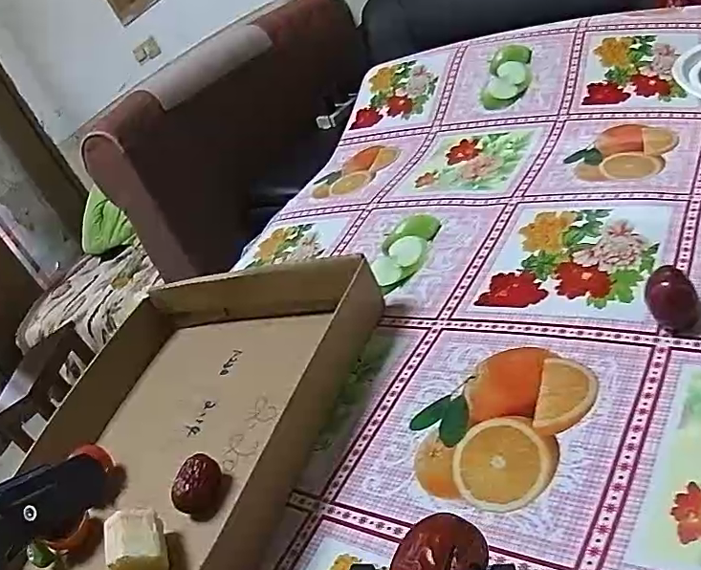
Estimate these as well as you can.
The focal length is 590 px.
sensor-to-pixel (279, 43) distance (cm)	161
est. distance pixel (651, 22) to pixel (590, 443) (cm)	43
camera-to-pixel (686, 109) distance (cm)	39
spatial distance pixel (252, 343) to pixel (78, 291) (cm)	218
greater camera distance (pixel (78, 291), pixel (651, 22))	pixel (78, 291)
